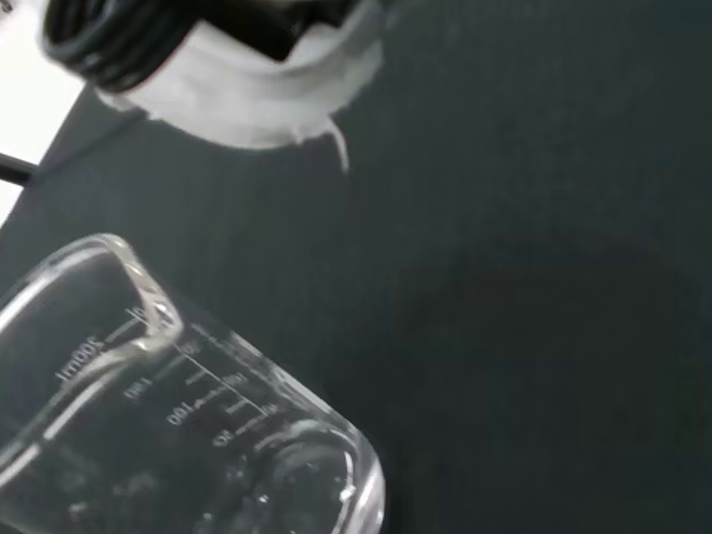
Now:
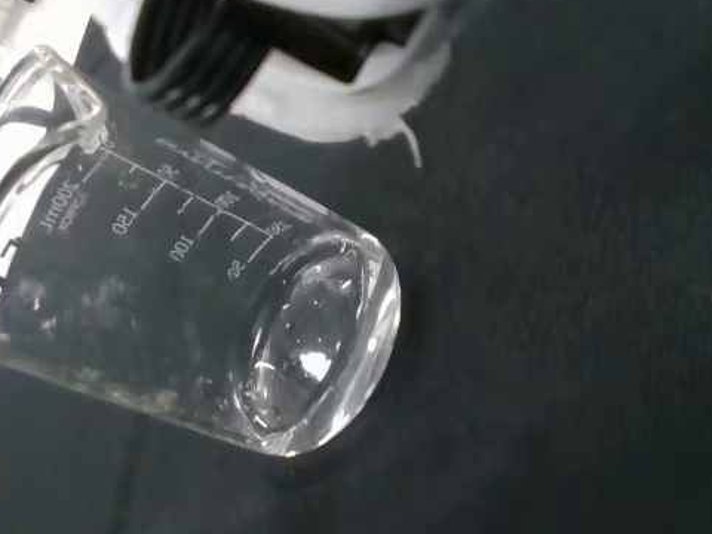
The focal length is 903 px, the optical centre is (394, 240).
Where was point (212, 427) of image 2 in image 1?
out of view
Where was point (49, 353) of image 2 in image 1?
[67, 531]
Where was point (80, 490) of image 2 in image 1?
out of view
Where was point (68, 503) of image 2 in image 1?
out of view
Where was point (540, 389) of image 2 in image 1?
out of view
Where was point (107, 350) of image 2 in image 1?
out of view
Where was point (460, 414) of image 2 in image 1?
out of view
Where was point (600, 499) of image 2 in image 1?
out of view
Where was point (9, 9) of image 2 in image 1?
out of view
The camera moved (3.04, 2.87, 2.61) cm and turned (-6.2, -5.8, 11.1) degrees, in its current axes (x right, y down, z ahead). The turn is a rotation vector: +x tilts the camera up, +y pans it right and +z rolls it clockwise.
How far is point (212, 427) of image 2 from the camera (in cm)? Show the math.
Match in image 1: out of view, so can't triangulate
Depth by eye ≈ 21.3 cm
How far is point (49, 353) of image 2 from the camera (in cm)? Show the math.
Match in image 1: (67, 531)
Lens distortion: small
Corrected for the turn = (67, 531) rotated by (6.2, 5.8, -11.1) degrees = (224, 466)
Parallax in x = 224 - 49 = 175 px
Pixels from centre = 224 - 394 = -170 px
Depth = (focal length * move right - pixels from centre * move ahead) / parallax = (903 * 3.04 - (-170) * 2.61) / 175 = (2745.12 - (-443.7)) / 175 = 3188.82 / 175 = 18.2 cm
